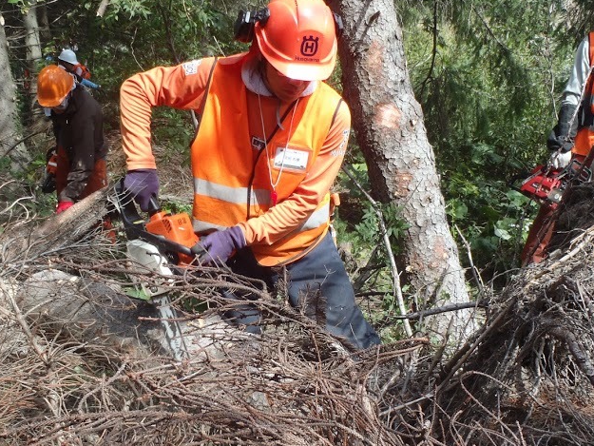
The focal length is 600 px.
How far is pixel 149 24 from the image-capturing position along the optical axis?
6396 mm

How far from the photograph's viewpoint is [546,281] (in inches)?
82.2

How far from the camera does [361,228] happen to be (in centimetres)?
387

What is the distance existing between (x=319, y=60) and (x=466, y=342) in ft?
4.72

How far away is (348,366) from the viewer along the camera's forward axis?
2.06 metres

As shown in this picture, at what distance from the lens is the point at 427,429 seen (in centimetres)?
190

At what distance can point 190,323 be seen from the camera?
8.74 ft

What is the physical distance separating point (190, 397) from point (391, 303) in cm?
219

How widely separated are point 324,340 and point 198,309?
134cm

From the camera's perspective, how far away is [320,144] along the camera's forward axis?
2992mm

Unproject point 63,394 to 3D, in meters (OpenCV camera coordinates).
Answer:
(-0.90, 0.66, 2.29)

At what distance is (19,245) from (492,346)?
2393 millimetres

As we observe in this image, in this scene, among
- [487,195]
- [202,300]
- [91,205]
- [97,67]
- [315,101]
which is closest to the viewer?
[202,300]

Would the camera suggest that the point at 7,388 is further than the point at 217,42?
No

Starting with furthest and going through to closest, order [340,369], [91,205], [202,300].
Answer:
[91,205], [202,300], [340,369]

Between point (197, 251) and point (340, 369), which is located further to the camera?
point (197, 251)

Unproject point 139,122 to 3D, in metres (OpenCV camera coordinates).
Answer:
(-0.80, -0.51, 3.06)

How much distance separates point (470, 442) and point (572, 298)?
0.60 meters

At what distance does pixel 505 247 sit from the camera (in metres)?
5.16

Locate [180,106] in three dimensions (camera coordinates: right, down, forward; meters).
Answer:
(-0.61, -0.61, 3.16)

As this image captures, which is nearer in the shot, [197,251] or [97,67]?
[197,251]

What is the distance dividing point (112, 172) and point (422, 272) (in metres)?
5.27

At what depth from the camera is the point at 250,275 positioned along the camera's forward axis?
3.20 meters
